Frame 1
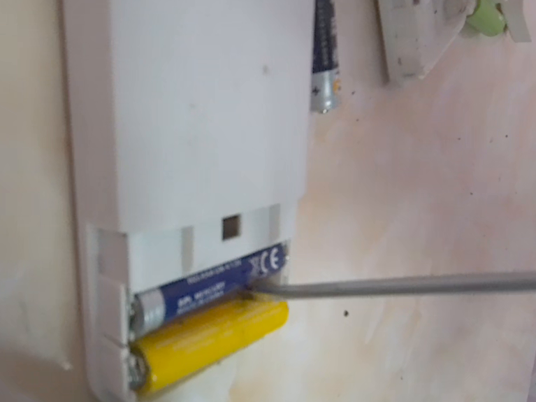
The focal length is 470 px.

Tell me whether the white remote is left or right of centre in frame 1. Left
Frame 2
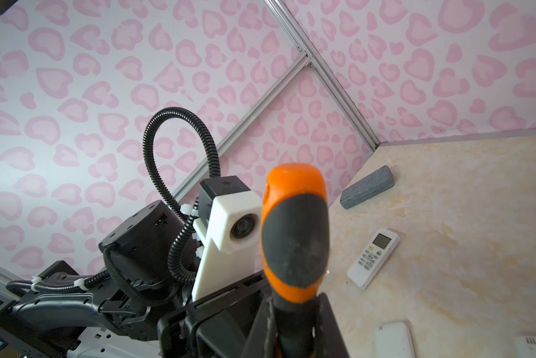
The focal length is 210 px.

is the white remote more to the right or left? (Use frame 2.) Right
